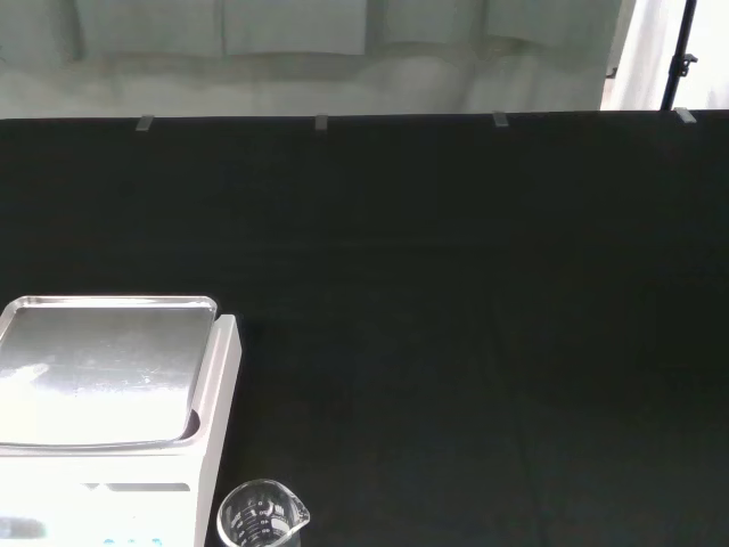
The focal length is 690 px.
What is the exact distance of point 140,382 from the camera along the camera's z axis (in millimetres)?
554

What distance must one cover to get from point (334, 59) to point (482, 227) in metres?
0.577

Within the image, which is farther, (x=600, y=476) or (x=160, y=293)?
(x=160, y=293)

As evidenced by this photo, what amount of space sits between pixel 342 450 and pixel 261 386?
104mm

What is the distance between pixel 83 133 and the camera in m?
1.006

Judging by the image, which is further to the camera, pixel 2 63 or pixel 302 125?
pixel 2 63

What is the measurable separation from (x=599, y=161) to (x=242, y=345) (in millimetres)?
563

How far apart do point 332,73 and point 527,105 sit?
1.274ft

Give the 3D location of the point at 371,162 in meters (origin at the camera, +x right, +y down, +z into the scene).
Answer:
(0.006, -0.154, 0.952)

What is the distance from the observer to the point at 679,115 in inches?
41.70

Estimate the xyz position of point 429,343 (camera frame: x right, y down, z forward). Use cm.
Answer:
(6.2, 6.9, 69.1)

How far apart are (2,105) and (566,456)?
1.163 meters

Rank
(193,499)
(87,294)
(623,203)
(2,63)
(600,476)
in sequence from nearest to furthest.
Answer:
(193,499) → (600,476) → (87,294) → (623,203) → (2,63)

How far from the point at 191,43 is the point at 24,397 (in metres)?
0.849

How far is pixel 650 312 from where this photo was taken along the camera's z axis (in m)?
0.727

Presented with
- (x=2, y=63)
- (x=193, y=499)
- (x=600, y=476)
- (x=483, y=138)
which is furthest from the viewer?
(x=2, y=63)

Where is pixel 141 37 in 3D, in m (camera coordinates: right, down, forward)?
(-0.389, -0.410, 1.210)

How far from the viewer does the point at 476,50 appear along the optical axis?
128.2cm

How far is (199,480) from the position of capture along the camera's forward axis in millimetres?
509

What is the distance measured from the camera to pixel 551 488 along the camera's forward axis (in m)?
0.568

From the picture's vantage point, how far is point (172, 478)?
0.507 meters

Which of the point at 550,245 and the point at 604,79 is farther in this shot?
the point at 604,79

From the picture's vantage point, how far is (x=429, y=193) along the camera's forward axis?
895 millimetres
